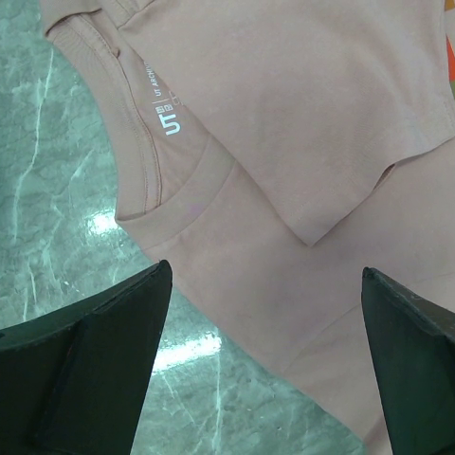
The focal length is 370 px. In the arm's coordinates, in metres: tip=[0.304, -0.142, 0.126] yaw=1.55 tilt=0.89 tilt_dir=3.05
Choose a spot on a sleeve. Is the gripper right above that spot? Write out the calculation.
Sleeve: pixel (318, 92)
Where the gripper would land: (257, 256)
Error right in the image ~ 0.040 m
Error up in the image ~ 0.114 m
Image right, in the arm's axes = (cos(yaw), sin(yaw)) = (cos(1.55), sin(1.55)) = (0.021, 1.000)
Image up, in the arm's axes = (-sin(yaw), cos(yaw)) = (-1.000, 0.021)
Move = error right * image right + error up * image up = 0.040 * (0.021, 1.000) + 0.114 * (-1.000, 0.021) = (-0.113, 0.042) m
New position = tip + move = (0.304, -0.142) + (-0.113, 0.042) = (0.191, -0.100) m
Distance to move = sqrt((-0.113)**2 + 0.042**2) = 0.121 m
Lined up (within 0.02 m)? 0.121 >= 0.02, so no
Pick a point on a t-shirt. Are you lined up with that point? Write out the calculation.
T-shirt: pixel (274, 125)
Where the gripper would land: (257, 256)
Error right in the image ~ 0.010 m
Error up in the image ~ 0.090 m
Image right, in the arm's axes = (cos(yaw), sin(yaw)) = (cos(1.55), sin(1.55)) = (0.021, 1.000)
Image up, in the arm's axes = (-sin(yaw), cos(yaw)) = (-1.000, 0.021)
Move = error right * image right + error up * image up = 0.010 * (0.021, 1.000) + 0.090 * (-1.000, 0.021) = (-0.090, 0.012) m
New position = tip + move = (0.304, -0.142) + (-0.090, 0.012) = (0.214, -0.130) m
Distance to move = sqrt((-0.090)**2 + 0.012**2) = 0.091 m
Lined up (within 0.02 m)? 0.091 >= 0.02, so no
